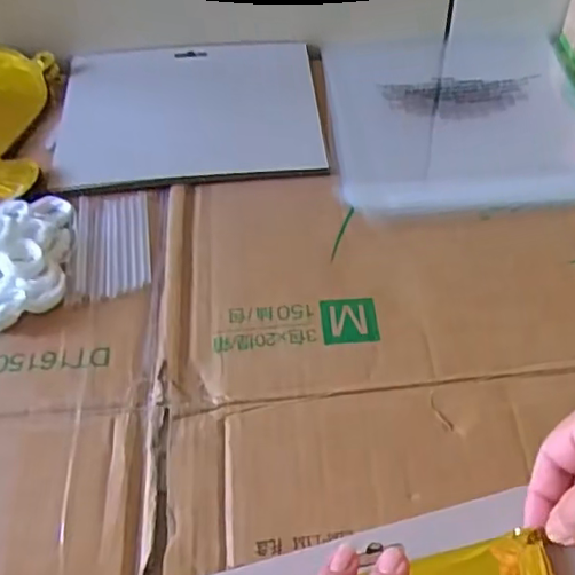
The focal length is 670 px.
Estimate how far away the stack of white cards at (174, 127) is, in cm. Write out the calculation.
Endpoints: (53, 139), (321, 118)
Actual size ≈ 20.8 cm
Apparent size = √((321 − 53)² + (139 − 118)²) = 269 px
Depth = focal length × actual size / apparent size = 670 × 20.8 / 269 = 51.8 cm
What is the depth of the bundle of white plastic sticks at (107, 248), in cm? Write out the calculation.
Endpoints: (107, 195), (107, 299)
Actual size ≈ 6.7 cm
Apparent size = 299 − 195 = 104 px
Depth = focal length × actual size / apparent size = 670 × 6.7 / 104 = 43.2 cm
